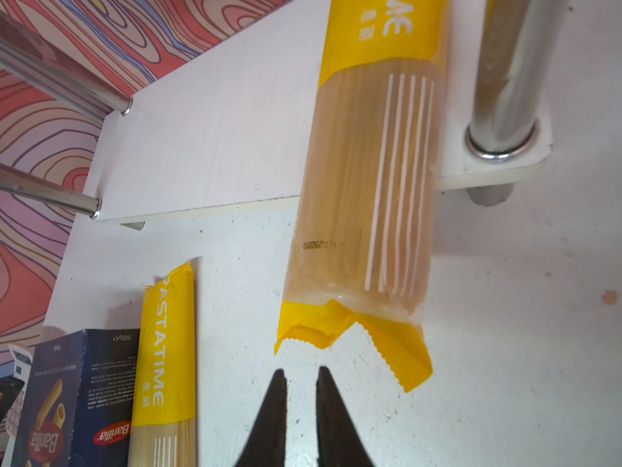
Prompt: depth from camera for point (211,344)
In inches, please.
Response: About 10.8 in.

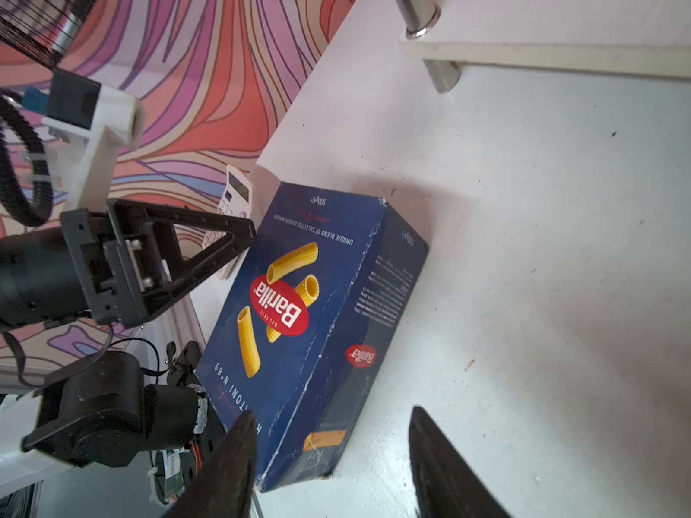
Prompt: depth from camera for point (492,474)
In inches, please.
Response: About 6.9 in.

